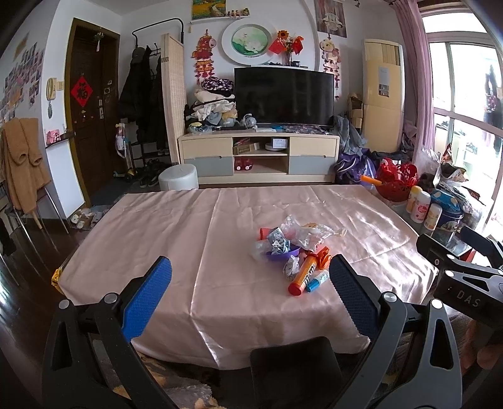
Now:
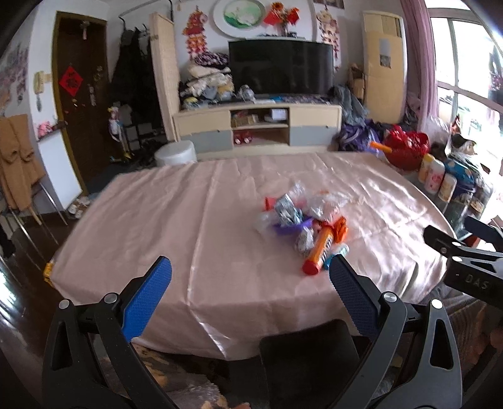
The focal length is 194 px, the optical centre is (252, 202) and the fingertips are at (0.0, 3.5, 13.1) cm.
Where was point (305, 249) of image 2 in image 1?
[291, 274]
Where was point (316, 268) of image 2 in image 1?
[299, 289]
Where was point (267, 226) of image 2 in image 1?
[261, 253]
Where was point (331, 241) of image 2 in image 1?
[314, 268]
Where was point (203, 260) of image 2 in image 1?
[205, 278]
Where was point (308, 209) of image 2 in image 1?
[296, 240]
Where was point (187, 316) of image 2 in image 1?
[189, 326]
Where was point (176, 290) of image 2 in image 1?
[181, 302]
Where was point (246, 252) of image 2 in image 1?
[242, 274]
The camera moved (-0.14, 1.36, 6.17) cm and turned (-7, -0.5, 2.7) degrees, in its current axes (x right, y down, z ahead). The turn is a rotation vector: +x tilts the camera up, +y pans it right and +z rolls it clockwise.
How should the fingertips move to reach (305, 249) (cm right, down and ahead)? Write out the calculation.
Match in image 1: (291, 274)
Lens distortion: too large to triangulate
Estimated depth ≈ 29.7 cm
Right of the camera ≈ 8.5 cm
Down from the camera ≈ 7.5 cm
From the fingertips = (right, down, depth) - fingertips = (8.5, 7.5, 29.7) - (0.0, 3.5, 13.1) = (8.5, 4.0, 16.6) cm
Between the fingers? no
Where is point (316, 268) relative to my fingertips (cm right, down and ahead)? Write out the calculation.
Match in image 1: (299, 289)
Lens distortion: too large to triangulate
Estimated depth ≈ 26.5 cm
Right of the camera ≈ 9.5 cm
Down from the camera ≈ 9.7 cm
From the fingertips = (right, down, depth) - fingertips = (9.5, 9.7, 26.5) - (0.0, 3.5, 13.1) = (9.5, 6.2, 13.4) cm
Between the fingers? no
